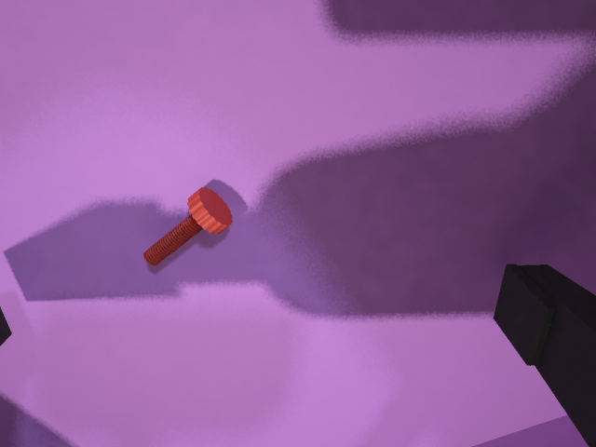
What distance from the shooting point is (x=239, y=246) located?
0.294 feet

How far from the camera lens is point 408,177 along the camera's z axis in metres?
0.082

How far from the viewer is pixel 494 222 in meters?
0.087

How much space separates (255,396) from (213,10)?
0.323ft

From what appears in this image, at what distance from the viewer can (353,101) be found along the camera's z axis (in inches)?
2.94

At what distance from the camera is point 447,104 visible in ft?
0.246

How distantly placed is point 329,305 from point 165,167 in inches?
2.00

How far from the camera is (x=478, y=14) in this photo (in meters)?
0.068

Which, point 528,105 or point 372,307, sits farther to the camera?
point 372,307

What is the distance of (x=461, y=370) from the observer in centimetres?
11.0

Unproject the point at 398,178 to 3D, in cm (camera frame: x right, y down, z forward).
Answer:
(2.1, -0.9, 8.2)

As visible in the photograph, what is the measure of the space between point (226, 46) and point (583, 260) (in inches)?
3.64

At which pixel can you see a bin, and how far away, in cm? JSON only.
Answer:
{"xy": [328, 204], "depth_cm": 8.5}

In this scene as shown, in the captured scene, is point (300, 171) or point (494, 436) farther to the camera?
point (494, 436)

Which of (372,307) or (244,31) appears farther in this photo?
(372,307)

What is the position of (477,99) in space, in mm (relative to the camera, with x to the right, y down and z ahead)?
(34, -24, 75)

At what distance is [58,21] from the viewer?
68 mm

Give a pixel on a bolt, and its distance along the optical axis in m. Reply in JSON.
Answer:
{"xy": [203, 213], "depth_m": 0.075}
